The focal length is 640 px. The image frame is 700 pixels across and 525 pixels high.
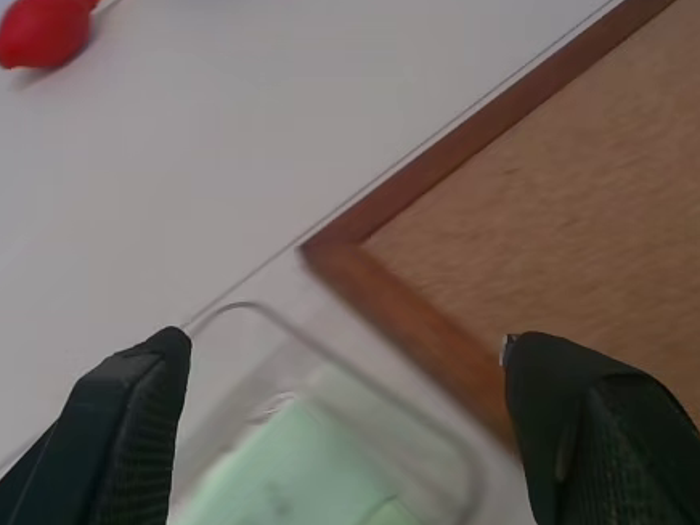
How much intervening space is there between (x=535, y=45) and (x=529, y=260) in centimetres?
13.8

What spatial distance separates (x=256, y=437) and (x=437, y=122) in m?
0.17

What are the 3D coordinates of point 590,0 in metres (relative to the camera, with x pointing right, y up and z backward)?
(0.117, 0.128, -0.328)

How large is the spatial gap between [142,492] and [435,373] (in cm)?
15.0

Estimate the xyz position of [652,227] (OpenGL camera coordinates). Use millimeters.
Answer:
(102, 12, -225)

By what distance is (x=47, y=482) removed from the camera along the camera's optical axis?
0.06 meters

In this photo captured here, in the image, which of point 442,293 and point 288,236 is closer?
point 442,293

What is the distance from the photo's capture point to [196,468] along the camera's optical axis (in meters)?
0.21

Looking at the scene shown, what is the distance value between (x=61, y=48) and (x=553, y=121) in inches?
13.71

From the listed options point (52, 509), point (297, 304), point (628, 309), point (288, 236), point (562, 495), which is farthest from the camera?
point (288, 236)

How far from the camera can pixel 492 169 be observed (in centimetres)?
26.3

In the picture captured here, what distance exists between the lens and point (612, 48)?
288 millimetres

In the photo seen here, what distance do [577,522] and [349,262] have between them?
0.581 ft

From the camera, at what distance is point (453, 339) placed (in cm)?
21.5

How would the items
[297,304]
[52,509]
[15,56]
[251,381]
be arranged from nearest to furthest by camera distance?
[52,509] → [251,381] → [297,304] → [15,56]

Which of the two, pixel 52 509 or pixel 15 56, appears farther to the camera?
pixel 15 56

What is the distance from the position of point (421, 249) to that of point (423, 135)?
0.08 metres

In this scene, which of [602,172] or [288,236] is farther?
[288,236]

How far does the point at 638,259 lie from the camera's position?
0.22m

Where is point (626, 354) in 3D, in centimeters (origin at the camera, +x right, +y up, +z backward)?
(8.4, -2.8, -19.8)

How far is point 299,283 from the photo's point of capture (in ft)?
0.85

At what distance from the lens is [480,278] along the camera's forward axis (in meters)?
0.23

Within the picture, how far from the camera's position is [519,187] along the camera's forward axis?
0.25 metres
